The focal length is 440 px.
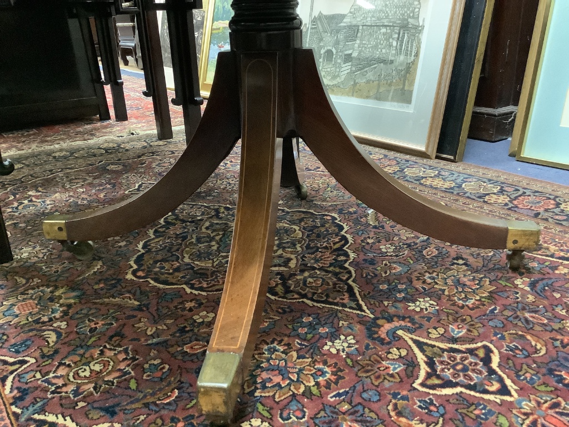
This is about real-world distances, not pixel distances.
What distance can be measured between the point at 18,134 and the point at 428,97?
1.66 metres

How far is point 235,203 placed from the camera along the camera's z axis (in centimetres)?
110

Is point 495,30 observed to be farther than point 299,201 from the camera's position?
Yes

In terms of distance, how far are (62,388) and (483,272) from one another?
0.66 metres

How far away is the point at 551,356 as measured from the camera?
0.57m

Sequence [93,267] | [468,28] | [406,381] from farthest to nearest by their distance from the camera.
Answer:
1. [468,28]
2. [93,267]
3. [406,381]

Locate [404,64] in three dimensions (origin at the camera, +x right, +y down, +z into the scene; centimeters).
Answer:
(40, -49, 147)

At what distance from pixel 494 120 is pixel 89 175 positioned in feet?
4.62

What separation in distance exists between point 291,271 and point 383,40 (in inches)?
41.8

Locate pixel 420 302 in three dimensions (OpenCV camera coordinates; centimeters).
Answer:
(21, 14, 69)

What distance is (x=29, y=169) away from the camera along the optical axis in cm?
140

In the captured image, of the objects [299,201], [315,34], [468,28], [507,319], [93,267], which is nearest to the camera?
[507,319]

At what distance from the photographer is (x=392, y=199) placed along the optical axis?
0.72 meters

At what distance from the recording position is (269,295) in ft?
2.35

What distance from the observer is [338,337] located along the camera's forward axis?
2.01 ft

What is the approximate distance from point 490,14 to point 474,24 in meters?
0.05

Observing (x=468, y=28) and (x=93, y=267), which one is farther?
(x=468, y=28)

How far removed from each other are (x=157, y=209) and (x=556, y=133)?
1.19 meters

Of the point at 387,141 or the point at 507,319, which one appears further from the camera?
the point at 387,141

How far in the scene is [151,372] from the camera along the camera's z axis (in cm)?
56

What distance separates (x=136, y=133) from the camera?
6.12 feet

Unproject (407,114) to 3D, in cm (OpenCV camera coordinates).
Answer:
(41, -33, 147)

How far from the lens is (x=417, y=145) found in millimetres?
1456
